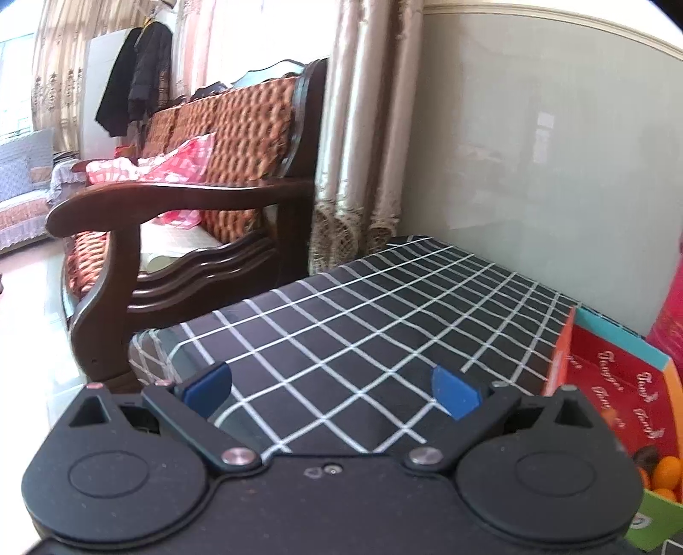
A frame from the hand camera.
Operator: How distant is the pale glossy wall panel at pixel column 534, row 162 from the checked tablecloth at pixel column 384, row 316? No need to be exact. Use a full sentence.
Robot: The checked tablecloth at pixel column 384, row 316 and the pale glossy wall panel at pixel column 534, row 162 sit about 41cm from each other.
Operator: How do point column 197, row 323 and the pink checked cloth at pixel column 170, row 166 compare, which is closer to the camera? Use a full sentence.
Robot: Of point column 197, row 323 and the pink checked cloth at pixel column 170, row 166, the shallower in depth is point column 197, row 323.
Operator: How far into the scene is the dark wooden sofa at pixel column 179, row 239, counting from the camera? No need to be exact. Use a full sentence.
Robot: The z-distance from the camera to the dark wooden sofa at pixel column 179, row 239 is 72cm.
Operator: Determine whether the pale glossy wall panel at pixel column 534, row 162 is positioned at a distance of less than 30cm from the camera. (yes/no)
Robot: no
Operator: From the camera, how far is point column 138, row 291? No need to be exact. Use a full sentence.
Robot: Seen from the camera, point column 138, row 291 lies at a depth of 52cm.
